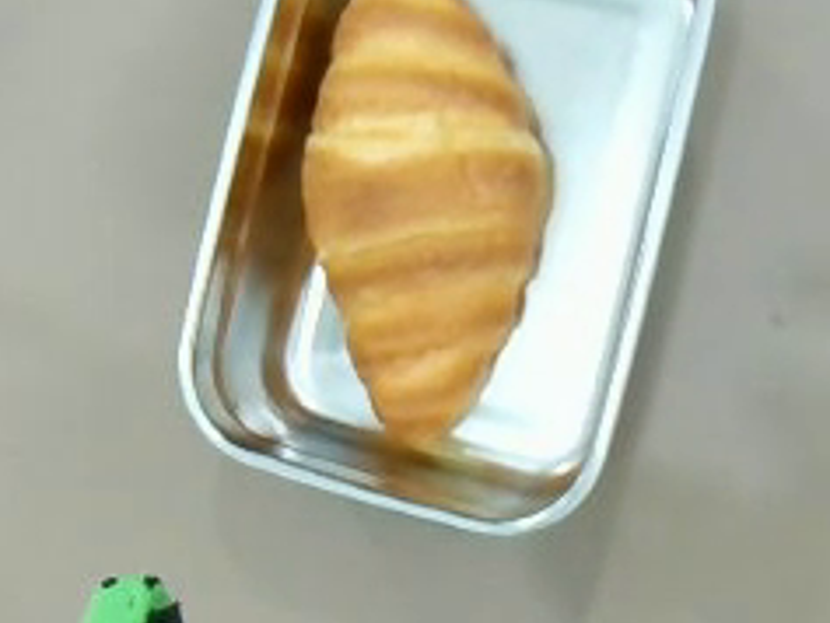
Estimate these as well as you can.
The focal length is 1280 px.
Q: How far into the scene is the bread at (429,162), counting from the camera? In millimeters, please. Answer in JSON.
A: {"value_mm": 351}
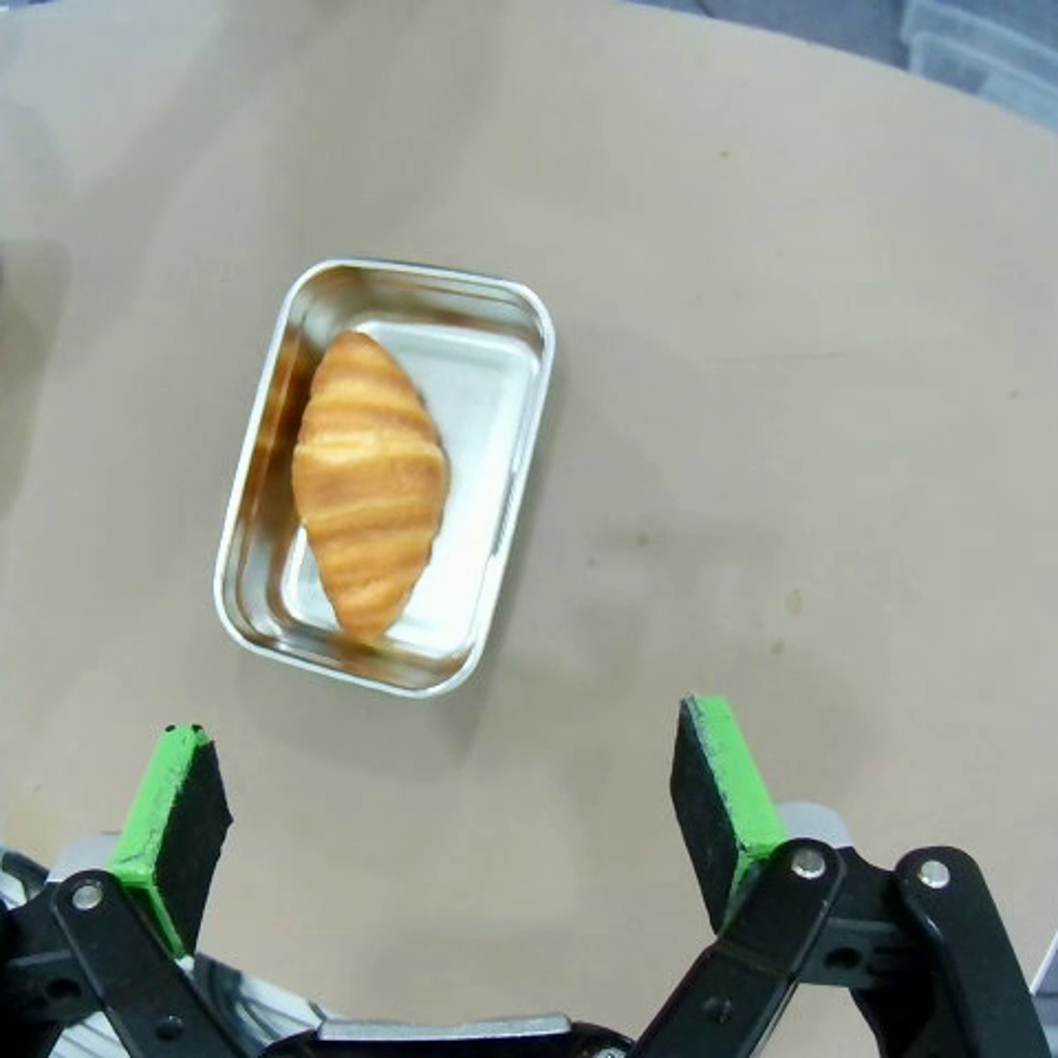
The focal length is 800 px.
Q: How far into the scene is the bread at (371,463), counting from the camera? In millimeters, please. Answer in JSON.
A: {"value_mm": 350}
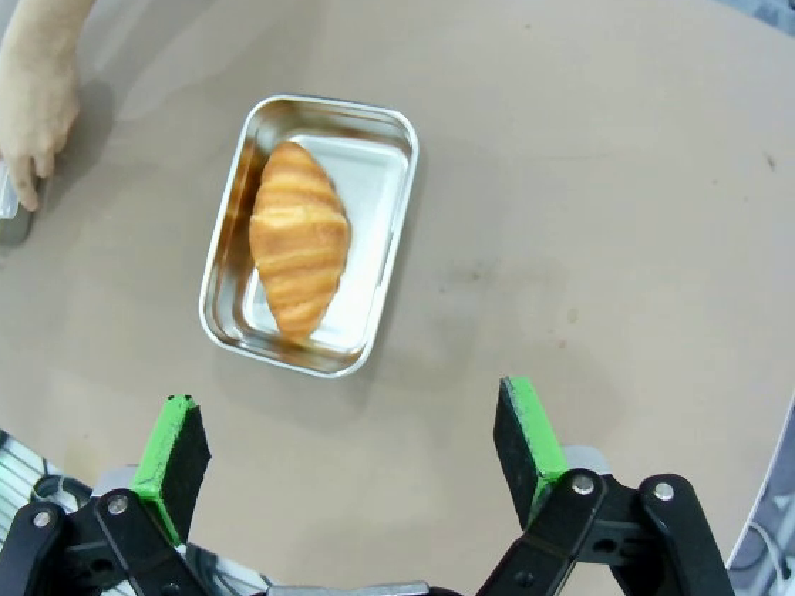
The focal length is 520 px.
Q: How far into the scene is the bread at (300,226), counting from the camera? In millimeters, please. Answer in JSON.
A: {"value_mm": 350}
